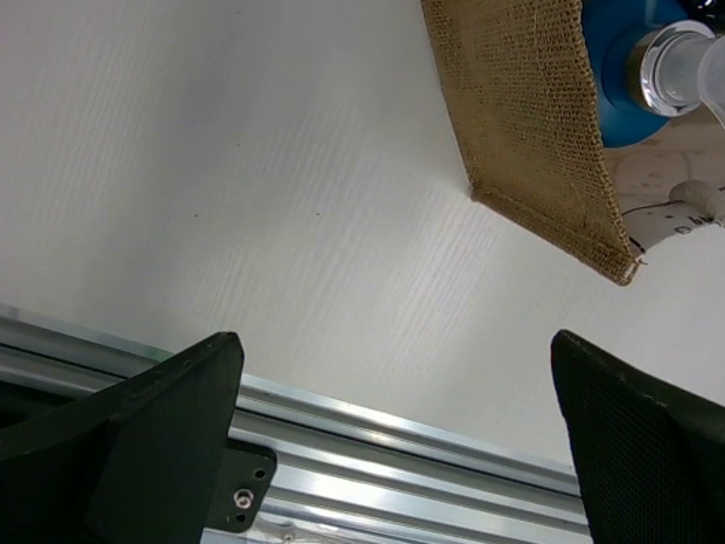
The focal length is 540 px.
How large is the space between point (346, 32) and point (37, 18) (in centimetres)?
15.4

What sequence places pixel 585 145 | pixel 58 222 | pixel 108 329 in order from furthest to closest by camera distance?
pixel 108 329, pixel 58 222, pixel 585 145

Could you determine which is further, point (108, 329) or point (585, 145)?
point (108, 329)

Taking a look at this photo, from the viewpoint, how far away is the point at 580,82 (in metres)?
0.17

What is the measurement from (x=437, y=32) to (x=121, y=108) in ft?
0.57

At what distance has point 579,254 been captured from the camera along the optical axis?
0.705 feet

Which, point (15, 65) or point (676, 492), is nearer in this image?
point (676, 492)

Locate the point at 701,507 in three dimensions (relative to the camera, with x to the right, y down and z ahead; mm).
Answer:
(48, 34, 73)

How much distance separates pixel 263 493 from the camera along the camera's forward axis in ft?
1.26

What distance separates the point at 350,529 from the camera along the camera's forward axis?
0.41 metres

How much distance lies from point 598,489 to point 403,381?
266mm

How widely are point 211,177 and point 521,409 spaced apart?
0.28m

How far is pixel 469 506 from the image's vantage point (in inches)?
16.69

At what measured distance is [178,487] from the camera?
11.0 centimetres

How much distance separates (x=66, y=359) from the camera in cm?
34.1

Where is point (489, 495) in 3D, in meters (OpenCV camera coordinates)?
(0.103, 0.180, 0.423)

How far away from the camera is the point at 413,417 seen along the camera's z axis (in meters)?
0.39

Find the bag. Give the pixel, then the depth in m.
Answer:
(531, 97), 0.203 m
